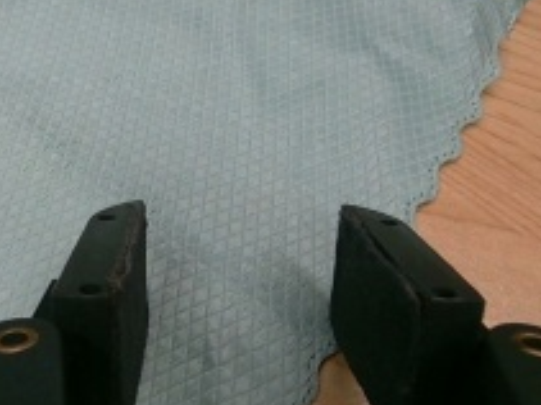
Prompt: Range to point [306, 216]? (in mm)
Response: I'd say 123 mm.

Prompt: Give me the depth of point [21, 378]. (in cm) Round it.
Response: About 6 cm.

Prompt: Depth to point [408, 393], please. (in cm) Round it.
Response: Looks like 7 cm.

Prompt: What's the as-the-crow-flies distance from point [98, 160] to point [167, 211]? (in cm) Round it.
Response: About 2 cm apart.

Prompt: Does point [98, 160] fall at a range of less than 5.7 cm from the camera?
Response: nope

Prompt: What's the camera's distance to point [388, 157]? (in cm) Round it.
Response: It's roughly 13 cm from the lens.

